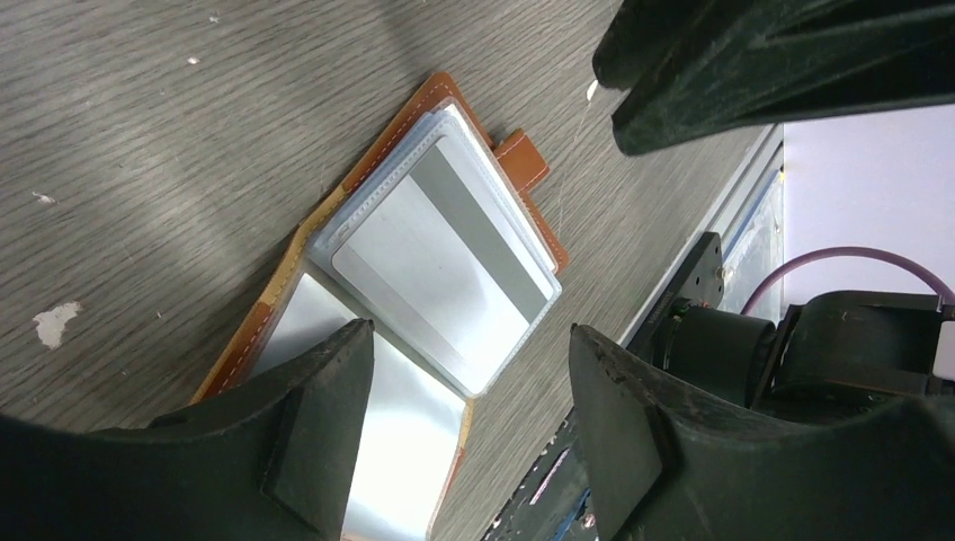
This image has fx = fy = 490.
From the jaws, how far left or right is the white crumb at (x=51, y=320), in cm? Use signs: + is left.
+9.1
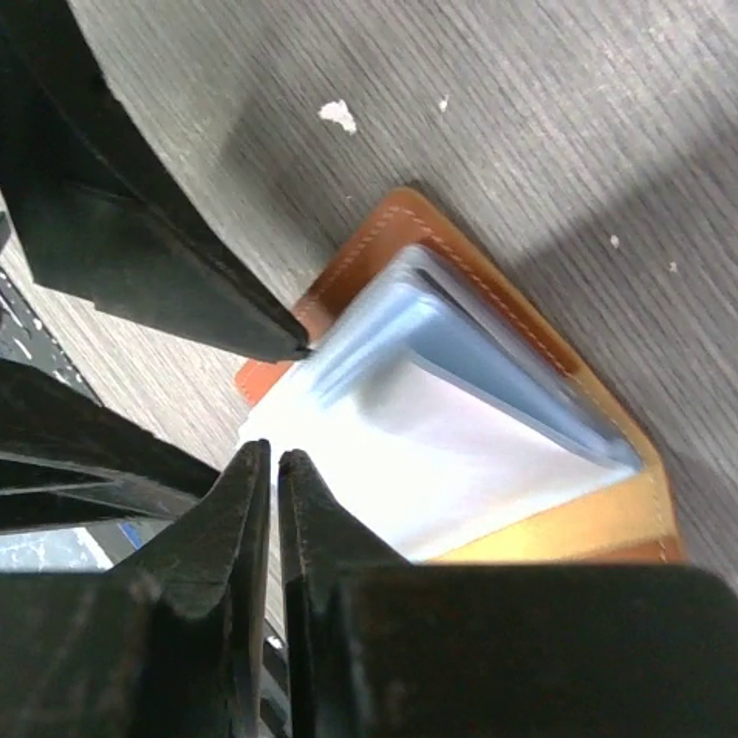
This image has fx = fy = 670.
From the jaws, how far left or right is the white crumb at (x=333, y=112), in cm? Count left as positive.
-1.4
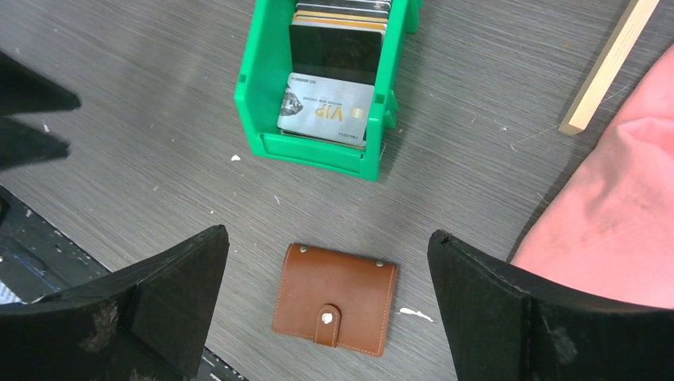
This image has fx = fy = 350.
From the jaws, how far left or right is the card holder at (x=338, y=285), in cm? Count left as positive.
-0.8
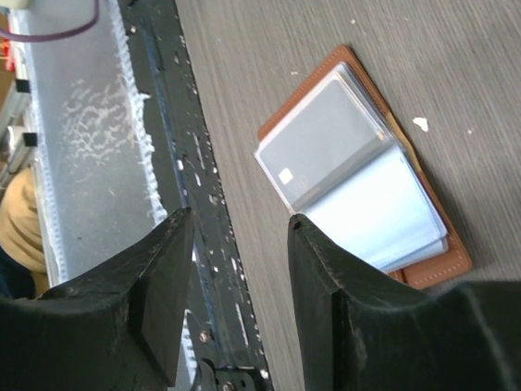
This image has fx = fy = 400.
From the jaws, how far left or right is the card holder at (x=449, y=265), in cm? Count left as positive.
-10.9
